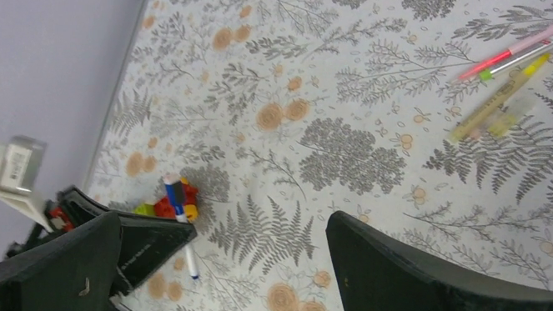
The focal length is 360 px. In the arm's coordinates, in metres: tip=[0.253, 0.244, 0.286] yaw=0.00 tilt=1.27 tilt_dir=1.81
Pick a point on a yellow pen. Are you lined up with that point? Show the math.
Yellow pen: at (473, 121)
Where the gripper would land, going straight down: (394, 261)
Gap right in the image ≈ 0.090 m
Gap up in the image ≈ 0.124 m
Image right, in the arm's axes = (cos(yaw), sin(yaw)) = (cos(0.00), sin(0.00)) = (1.000, 0.000)
Image up, in the arm's axes = (-sin(yaw), cos(yaw)) = (0.000, 1.000)
Move = gap right × image right + gap up × image up = 0.090 × (1.000, 0.000) + 0.124 × (0.000, 1.000) = (0.090, 0.124) m
Goal = tip + move = (0.253, 0.244) + (0.090, 0.124) = (0.343, 0.368) m
Distance to move = √(0.090² + 0.124²) = 0.153 m
Lined up (within 0.02 m)? 0.153 ≥ 0.02, so no
